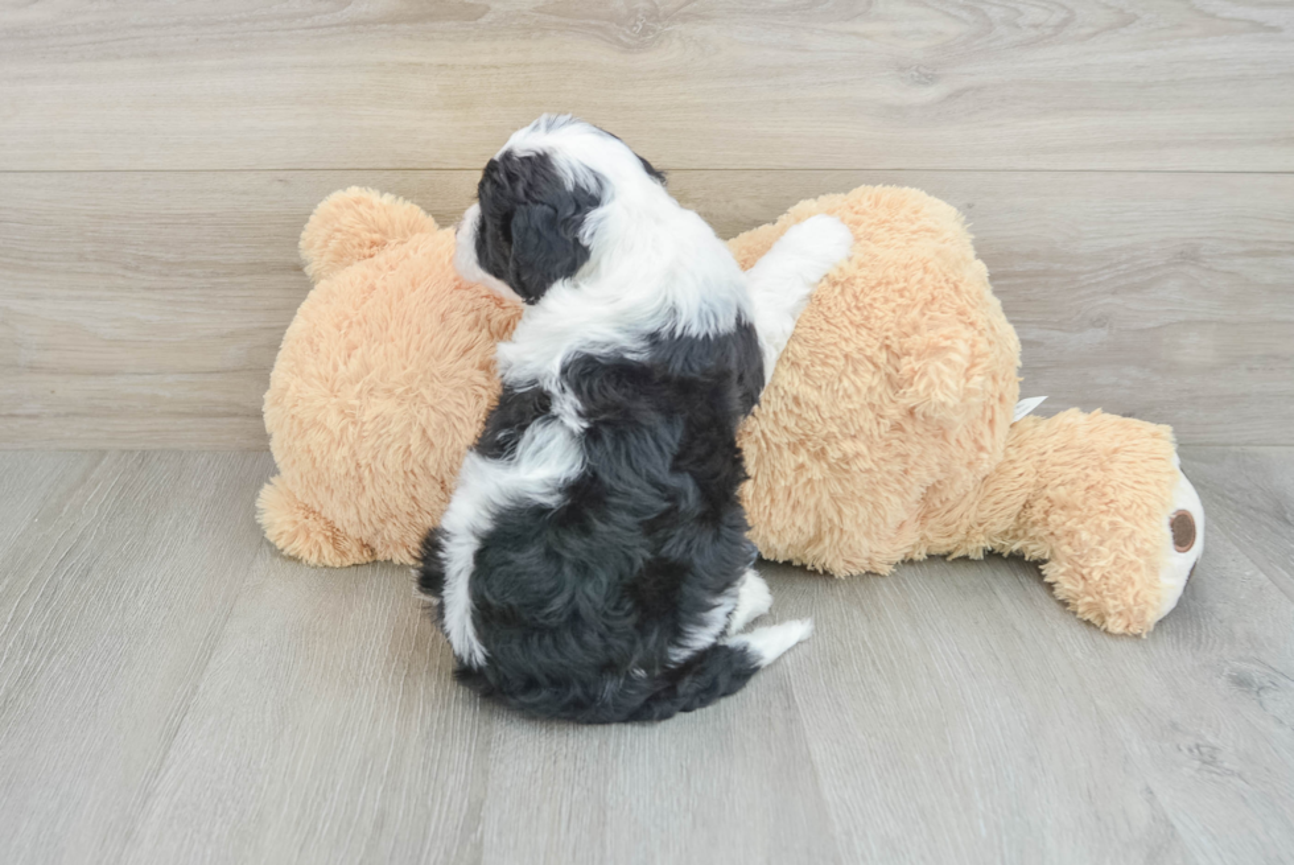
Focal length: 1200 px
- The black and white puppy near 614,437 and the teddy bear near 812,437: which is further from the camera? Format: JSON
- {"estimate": "teddy bear"}
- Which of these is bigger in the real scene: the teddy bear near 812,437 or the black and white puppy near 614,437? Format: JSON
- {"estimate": "teddy bear"}
